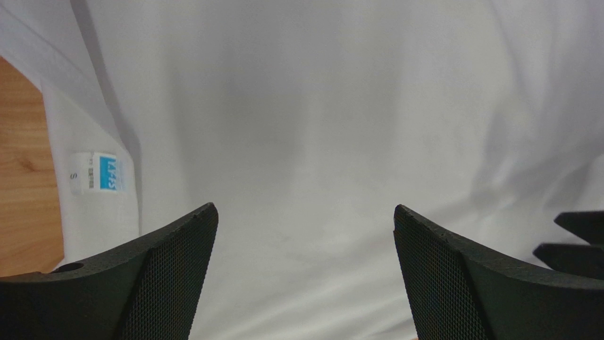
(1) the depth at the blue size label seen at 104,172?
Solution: About 18.5 cm.
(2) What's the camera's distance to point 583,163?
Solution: About 30.5 cm.
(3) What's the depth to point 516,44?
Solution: About 23.7 cm.
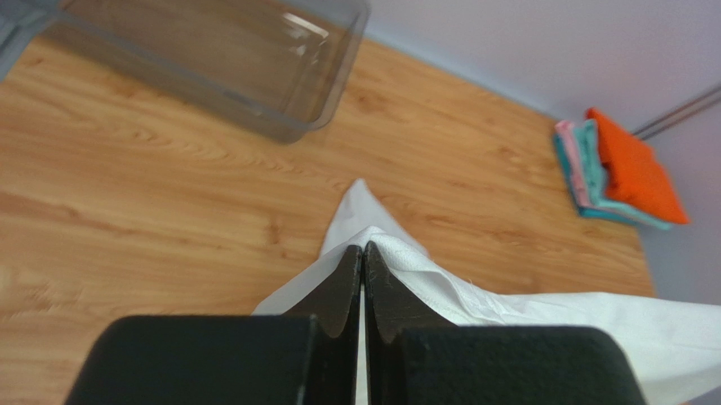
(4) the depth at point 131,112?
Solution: About 44.6 cm.
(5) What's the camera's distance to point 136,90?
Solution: About 45.9 cm.
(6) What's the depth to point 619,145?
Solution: About 72.9 cm.
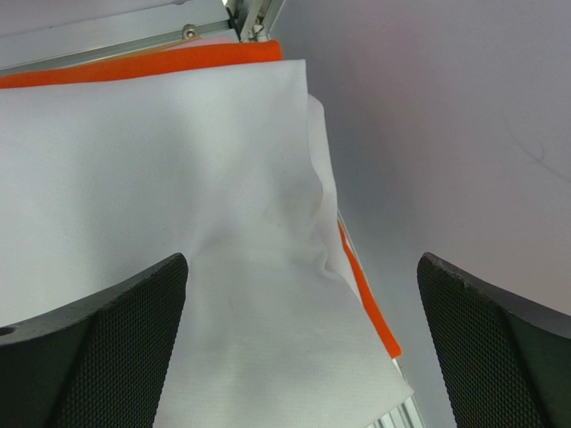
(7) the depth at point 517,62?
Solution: About 15.3 cm.
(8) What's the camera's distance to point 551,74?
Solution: About 14.3 cm.
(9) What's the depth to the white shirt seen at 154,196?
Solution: About 18.9 cm.
